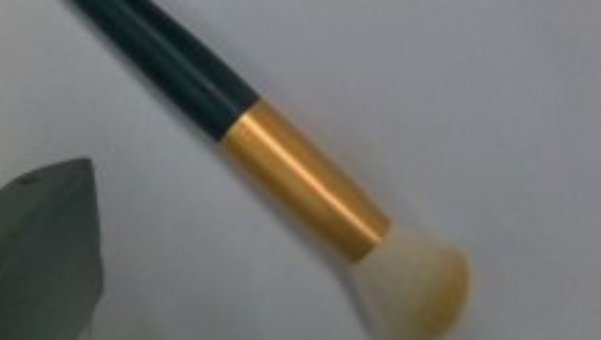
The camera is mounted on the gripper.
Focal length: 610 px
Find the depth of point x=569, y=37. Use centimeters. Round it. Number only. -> 18
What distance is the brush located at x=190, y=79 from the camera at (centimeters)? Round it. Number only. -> 15
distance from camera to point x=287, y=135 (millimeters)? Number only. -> 152
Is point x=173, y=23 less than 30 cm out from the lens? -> Yes
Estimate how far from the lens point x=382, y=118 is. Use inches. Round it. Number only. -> 7
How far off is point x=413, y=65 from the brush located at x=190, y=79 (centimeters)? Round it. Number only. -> 6
